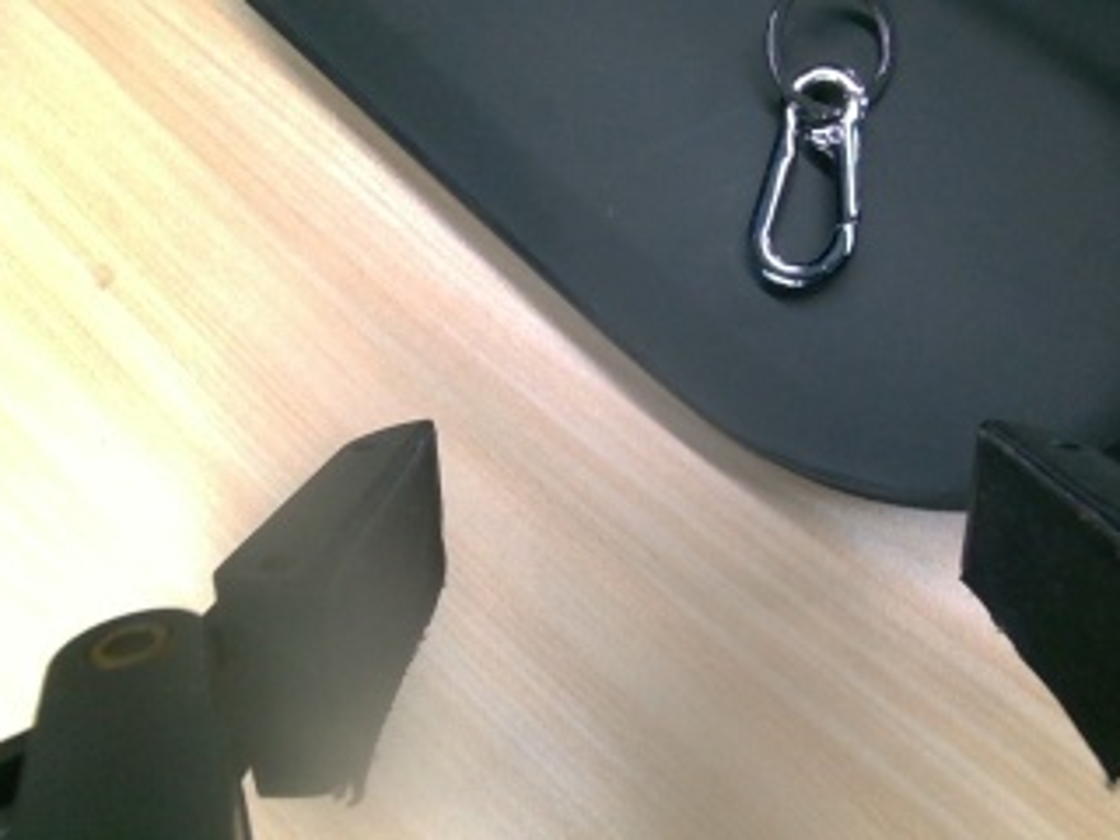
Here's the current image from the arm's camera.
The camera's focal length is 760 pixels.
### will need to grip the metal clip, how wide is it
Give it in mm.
19 millimetres

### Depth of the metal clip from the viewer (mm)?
169 millimetres

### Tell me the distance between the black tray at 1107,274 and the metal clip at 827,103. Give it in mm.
71 millimetres

